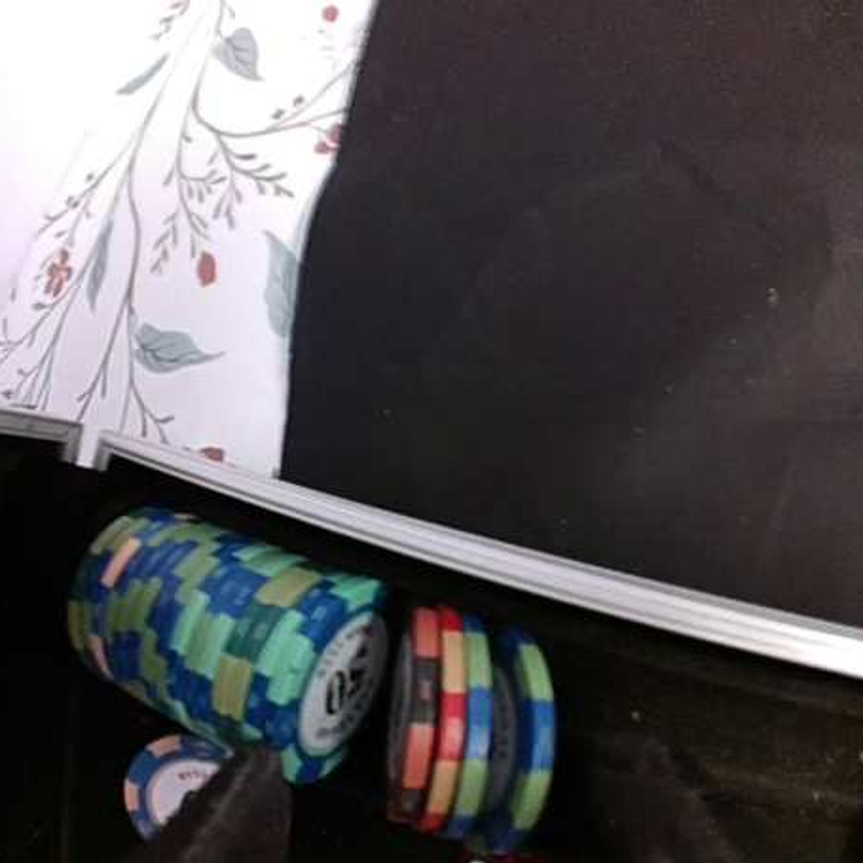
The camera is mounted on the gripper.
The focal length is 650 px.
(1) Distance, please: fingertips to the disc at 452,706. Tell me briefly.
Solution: Measured at the fingertips, my distance to the disc at 452,706 is 0.6 inches.
